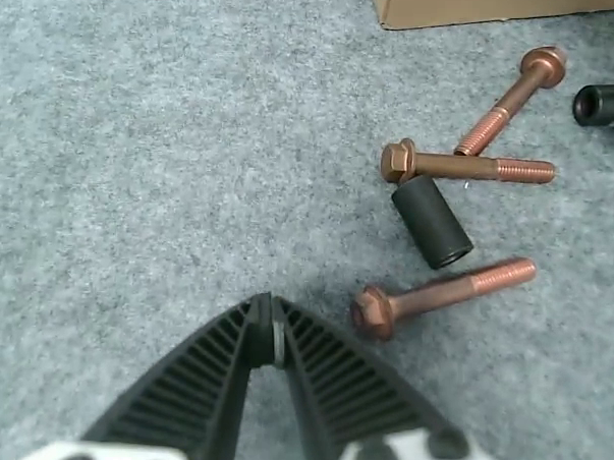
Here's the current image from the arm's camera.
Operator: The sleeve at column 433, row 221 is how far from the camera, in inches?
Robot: 7.0
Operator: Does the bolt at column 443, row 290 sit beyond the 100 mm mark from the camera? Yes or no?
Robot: Yes
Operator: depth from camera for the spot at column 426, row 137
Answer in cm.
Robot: 21.2
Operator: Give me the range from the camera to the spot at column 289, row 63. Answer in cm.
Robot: 22.6
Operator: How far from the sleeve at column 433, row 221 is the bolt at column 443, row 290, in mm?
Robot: 26
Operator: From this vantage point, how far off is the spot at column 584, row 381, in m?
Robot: 0.170
